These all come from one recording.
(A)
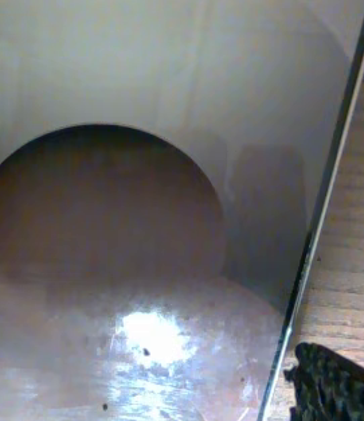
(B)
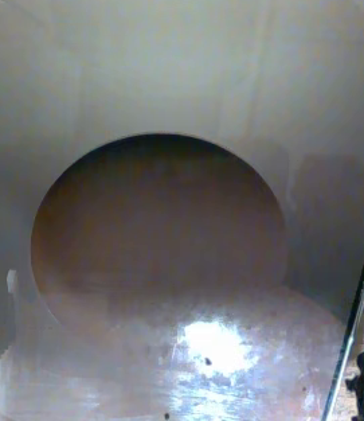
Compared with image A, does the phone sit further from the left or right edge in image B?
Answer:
Left.
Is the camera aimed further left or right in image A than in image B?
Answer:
Right.
